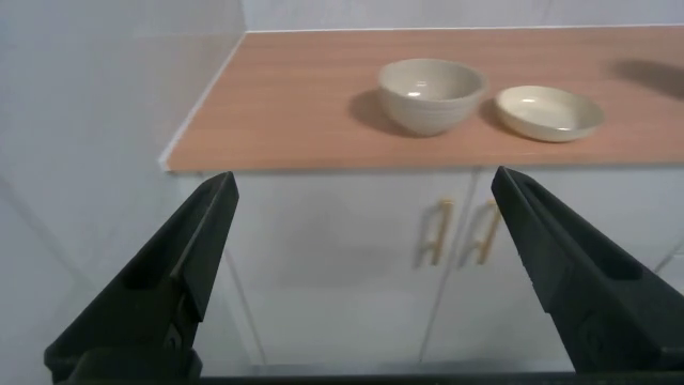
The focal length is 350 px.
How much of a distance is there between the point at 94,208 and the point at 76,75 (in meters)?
0.126

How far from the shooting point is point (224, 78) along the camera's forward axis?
655mm

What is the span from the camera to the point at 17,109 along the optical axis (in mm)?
258

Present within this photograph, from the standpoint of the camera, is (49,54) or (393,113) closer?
(49,54)

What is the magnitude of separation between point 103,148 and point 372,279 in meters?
0.490

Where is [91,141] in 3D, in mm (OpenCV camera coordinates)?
(-245, -53, 332)

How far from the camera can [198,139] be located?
19.12 inches

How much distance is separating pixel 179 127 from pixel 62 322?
0.935 ft

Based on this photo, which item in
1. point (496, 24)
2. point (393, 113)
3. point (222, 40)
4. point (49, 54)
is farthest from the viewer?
point (496, 24)

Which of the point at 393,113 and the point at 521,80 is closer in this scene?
the point at 393,113

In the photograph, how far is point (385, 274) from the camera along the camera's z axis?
2.163 ft

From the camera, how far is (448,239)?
0.592 meters

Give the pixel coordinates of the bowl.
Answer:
(430,95)

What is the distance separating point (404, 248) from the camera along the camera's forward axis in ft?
1.991

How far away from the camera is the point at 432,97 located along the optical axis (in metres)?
0.542

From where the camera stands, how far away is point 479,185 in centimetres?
50.6

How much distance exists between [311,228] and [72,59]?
0.366 metres

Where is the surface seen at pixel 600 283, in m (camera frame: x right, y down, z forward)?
(0.057, 0.019, 0.075)
